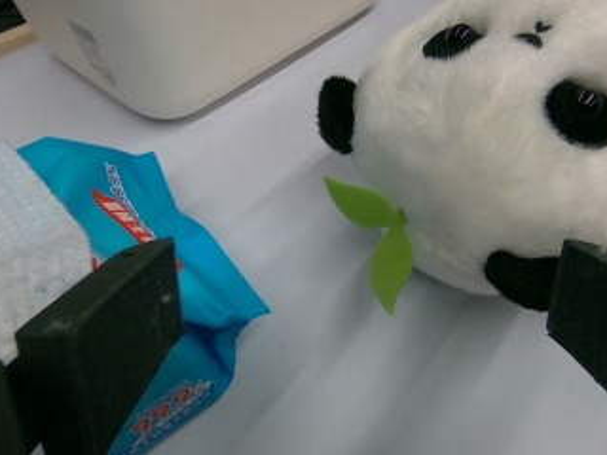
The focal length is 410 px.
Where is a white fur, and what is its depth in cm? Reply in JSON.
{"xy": [497, 188], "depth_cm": 13.3}
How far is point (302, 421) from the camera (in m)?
0.162
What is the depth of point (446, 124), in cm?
13.7
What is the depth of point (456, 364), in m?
0.176
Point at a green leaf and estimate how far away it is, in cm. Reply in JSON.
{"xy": [363, 203], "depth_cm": 16.6}
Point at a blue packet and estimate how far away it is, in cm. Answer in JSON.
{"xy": [109, 184], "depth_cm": 16.8}
